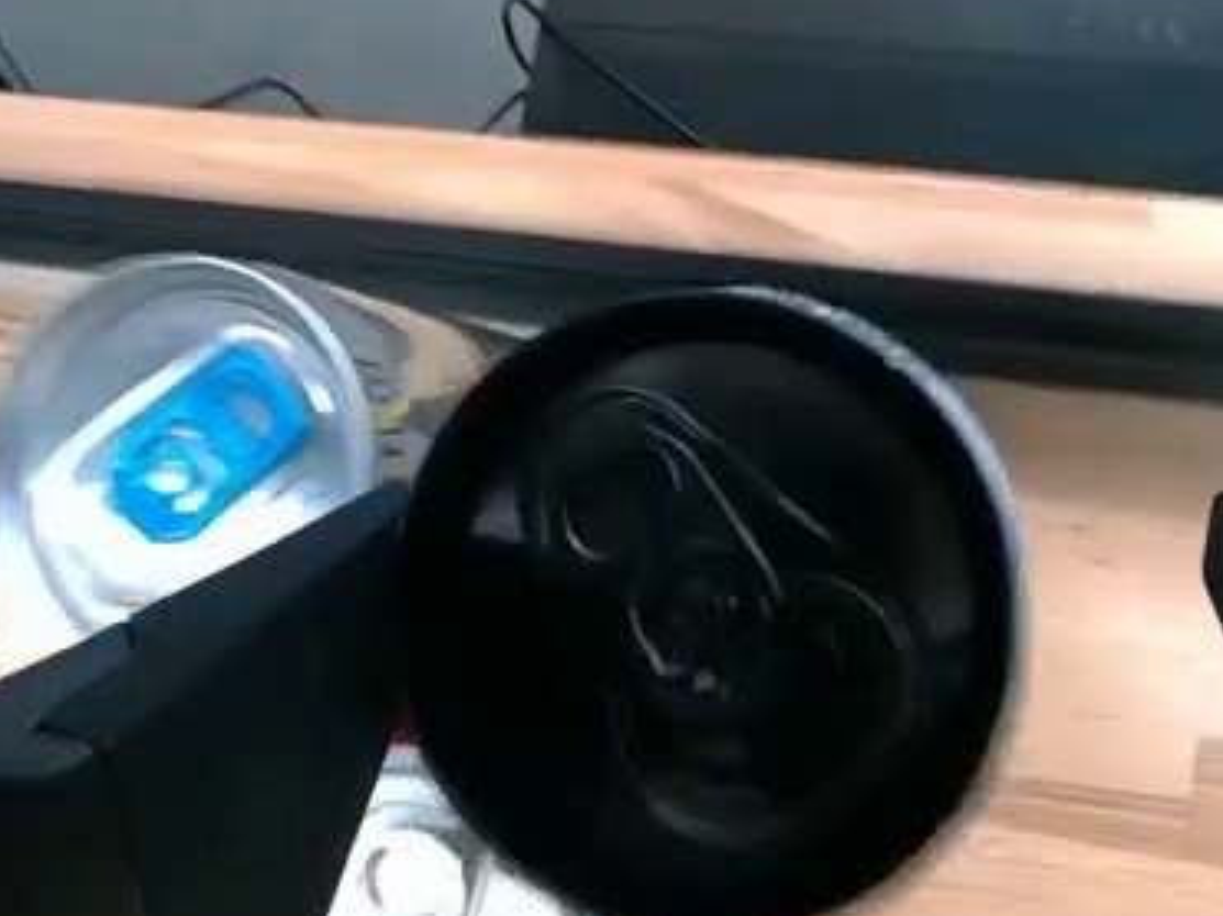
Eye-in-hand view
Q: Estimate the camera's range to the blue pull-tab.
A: 12.2 centimeters
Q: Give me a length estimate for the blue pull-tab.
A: 2.5 centimeters
